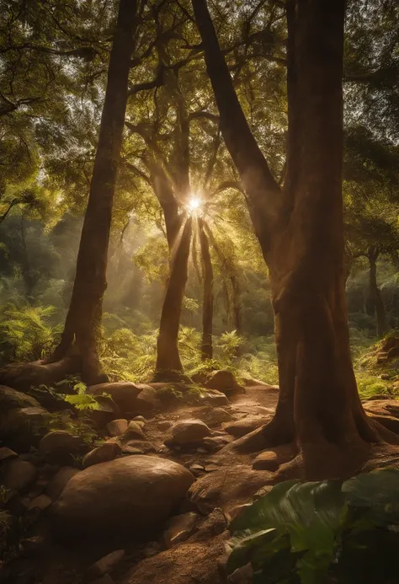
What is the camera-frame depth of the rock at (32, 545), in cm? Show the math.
Opposite edges: (19, 545), (44, 545)
True size parallel to the image plane ≈ 19.4 cm
Size in pixels = 44 - 19 = 25 px
Focal length ≈ 350 px
Depth = focal length * true size / size in pixels = 350 * 19.4 / 25 = 271.6 cm
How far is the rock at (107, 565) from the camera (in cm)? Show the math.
Opposite edges: (86, 579), (125, 552)
True size parallel to the image plane ≈ 33.9 cm
Size in pixels = sqrt((125 - 86)^2 + (579 - 552)^2) = 47 px
Depth = focal length * true size / size in pixels = 350 * 33.9 / 47 = 252.4 cm
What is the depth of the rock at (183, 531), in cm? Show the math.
Opposite edges: (162, 537), (199, 517)
True size parallel to the image plane ≈ 33.8 cm
Size in pixels = sqrt((199 - 162)^2 + (537 - 517)^2) = 42 px
Depth = focal length * true size / size in pixels = 350 * 33.8 / 42 = 281.7 cm
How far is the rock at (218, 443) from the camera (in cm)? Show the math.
Opposite edges: (202, 444), (230, 441)
True size parallel to the image plane ≈ 36.4 cm
Size in pixels = sqrt((230 - 202)^2 + (444 - 441)^2) = 28 px
Depth = focal length * true size / size in pixels = 350 * 36.4 / 28 = 455.0 cm
